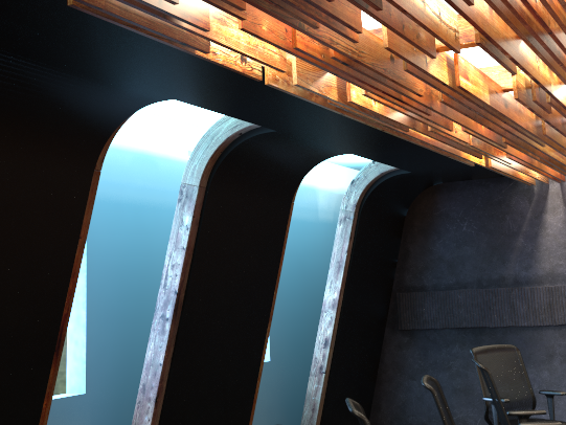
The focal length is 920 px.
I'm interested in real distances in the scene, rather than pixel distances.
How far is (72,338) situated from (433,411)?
17.2 feet

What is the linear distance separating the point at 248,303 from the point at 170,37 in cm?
468

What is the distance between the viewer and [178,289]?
7.46 m

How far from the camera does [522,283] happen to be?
11.1 meters

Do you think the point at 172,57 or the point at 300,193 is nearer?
the point at 172,57

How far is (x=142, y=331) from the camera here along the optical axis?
865 cm

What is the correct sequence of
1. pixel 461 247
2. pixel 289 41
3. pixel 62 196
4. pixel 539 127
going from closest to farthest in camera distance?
1. pixel 289 41
2. pixel 62 196
3. pixel 539 127
4. pixel 461 247

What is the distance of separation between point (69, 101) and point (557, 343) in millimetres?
7330

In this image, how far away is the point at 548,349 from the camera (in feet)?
36.0

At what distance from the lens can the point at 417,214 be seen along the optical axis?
38.6 ft

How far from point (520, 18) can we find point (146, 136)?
5.42m

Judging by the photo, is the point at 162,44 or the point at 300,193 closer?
the point at 162,44

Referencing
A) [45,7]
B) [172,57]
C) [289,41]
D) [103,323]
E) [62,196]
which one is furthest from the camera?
[103,323]

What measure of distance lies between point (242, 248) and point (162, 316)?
105 cm

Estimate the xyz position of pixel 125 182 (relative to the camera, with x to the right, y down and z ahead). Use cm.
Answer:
(-146, -28, 854)

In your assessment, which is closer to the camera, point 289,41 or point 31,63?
point 289,41

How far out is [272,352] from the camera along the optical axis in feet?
35.8

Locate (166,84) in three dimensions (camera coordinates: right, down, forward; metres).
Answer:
(-0.71, -0.78, 5.52)

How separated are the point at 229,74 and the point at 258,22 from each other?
4.08 feet

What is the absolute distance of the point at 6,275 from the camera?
18.6 ft

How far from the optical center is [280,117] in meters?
6.73

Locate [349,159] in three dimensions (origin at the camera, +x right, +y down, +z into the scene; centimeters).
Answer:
(92, -73, 1267)

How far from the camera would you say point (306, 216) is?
1203 centimetres
